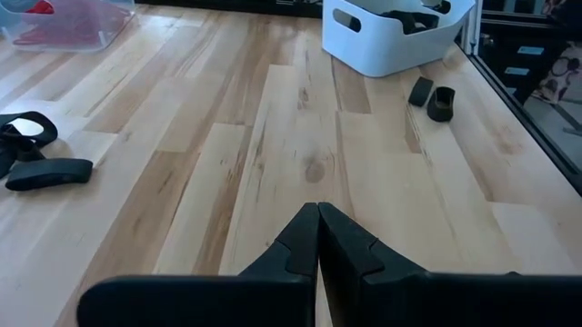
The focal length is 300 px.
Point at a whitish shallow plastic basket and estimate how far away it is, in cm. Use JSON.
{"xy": [77, 30], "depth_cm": 38.9}
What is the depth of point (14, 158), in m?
0.25
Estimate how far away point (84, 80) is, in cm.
35.6
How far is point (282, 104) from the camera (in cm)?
34.8
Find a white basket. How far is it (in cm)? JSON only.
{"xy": [380, 51], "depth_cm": 37.6}
